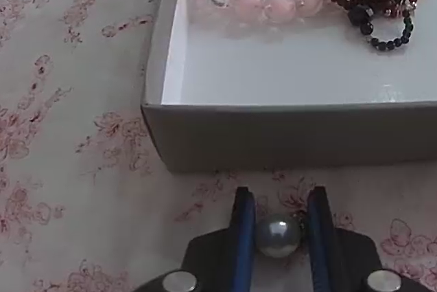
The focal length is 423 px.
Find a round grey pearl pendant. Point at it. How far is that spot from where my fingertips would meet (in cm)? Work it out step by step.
Where the fingertips would meet: pixel (280, 211), depth ≈ 13.1 cm
Round grey pearl pendant: pixel (278, 237), depth ≈ 11.9 cm
Forward = object depth - fingertip depth = 11.9 - 13.1 = -1.2 cm
Right of the fingertips ≈ -0.1 cm
Down from the fingertips ≈ 0.5 cm
Distance = √(forward² + right² + down²) = √((-1.2)² + (-0.1)² + 0.5²) = 1.3 cm
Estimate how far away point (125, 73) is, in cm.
16.7
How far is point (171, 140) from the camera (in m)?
0.121
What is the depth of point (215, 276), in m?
0.079
